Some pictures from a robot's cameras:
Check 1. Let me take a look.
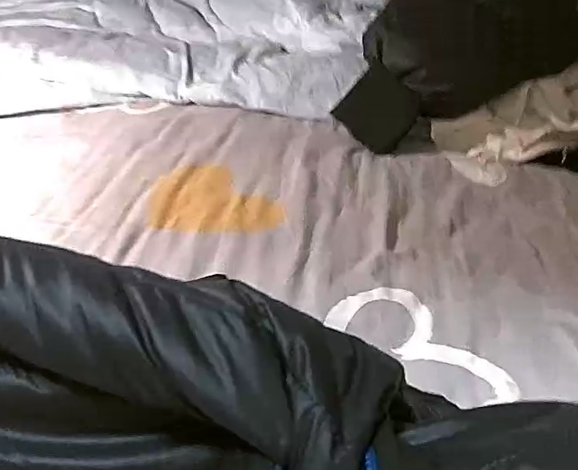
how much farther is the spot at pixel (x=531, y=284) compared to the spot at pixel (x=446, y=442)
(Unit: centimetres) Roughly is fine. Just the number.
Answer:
27
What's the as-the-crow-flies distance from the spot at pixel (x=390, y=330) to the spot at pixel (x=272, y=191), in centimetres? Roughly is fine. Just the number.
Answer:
21
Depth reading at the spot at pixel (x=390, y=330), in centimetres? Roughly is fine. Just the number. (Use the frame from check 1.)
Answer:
33
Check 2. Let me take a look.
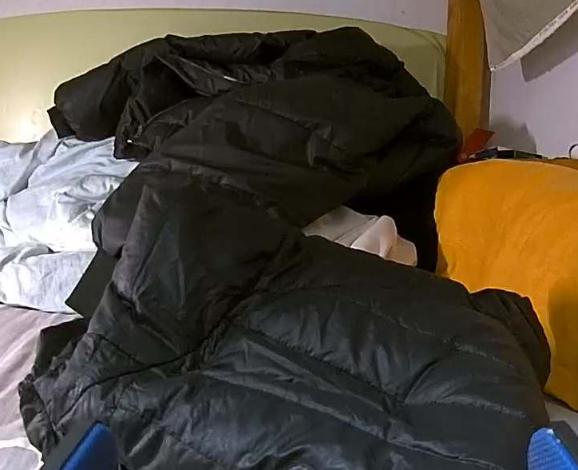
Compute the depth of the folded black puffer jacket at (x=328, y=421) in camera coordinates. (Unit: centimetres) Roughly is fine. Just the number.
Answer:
20
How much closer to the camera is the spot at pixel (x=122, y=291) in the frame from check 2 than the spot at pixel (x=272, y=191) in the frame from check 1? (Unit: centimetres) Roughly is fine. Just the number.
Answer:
23
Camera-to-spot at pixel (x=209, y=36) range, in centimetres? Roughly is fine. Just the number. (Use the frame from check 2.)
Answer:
88
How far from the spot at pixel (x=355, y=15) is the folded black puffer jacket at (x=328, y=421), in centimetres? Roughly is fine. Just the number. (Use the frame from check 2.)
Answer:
108
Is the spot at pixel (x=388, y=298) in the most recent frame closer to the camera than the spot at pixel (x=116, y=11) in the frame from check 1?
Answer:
Yes
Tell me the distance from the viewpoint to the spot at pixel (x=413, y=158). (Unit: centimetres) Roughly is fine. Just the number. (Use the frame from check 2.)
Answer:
76
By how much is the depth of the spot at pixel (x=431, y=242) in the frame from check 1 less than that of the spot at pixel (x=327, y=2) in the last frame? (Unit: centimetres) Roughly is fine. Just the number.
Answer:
64
